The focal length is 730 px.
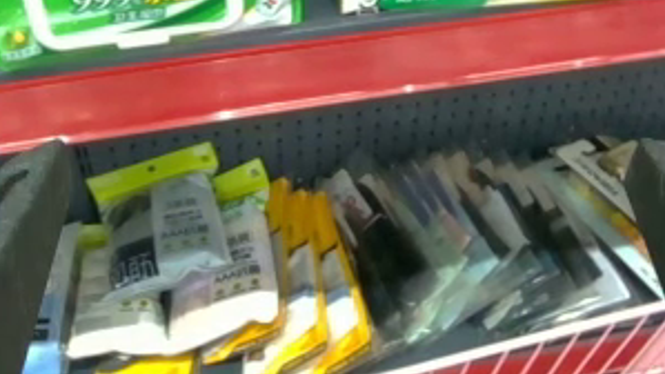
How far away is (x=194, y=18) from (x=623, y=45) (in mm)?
279

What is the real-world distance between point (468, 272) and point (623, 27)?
1.187ft

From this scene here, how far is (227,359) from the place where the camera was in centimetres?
76.8

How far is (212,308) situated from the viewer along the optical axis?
738 mm

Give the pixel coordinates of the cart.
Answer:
(472,363)

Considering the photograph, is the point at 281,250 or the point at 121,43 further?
the point at 281,250

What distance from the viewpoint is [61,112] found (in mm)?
425

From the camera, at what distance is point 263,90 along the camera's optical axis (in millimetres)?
448

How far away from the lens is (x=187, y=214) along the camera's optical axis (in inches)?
31.00

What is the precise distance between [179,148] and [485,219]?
36.2 centimetres

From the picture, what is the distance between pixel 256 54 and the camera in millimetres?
441

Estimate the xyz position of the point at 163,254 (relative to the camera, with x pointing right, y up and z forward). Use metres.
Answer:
(-0.170, -0.069, 0.743)

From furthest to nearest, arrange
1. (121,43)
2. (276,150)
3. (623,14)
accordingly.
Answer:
(276,150) → (623,14) → (121,43)

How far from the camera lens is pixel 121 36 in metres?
0.411

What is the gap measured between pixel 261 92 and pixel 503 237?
465mm

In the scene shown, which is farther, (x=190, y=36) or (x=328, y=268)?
(x=328, y=268)

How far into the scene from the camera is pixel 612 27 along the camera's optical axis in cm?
49.3

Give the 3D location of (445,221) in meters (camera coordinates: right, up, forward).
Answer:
(0.127, -0.040, 0.854)
